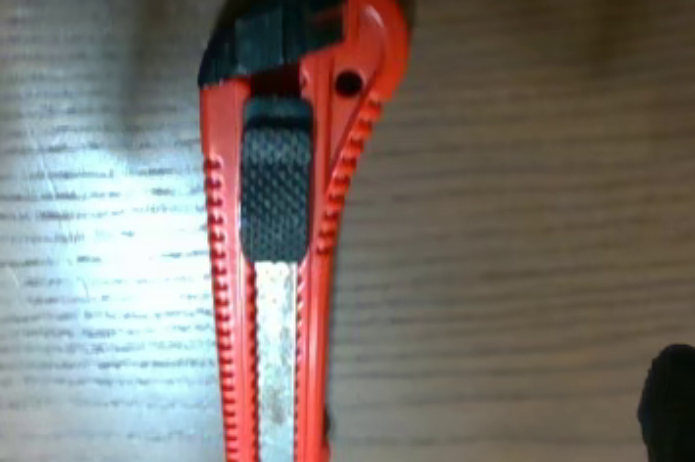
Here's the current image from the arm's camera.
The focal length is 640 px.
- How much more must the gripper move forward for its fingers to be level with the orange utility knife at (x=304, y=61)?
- approx. 4.1cm
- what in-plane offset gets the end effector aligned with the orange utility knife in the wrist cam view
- right 0.2cm, up 4.5cm
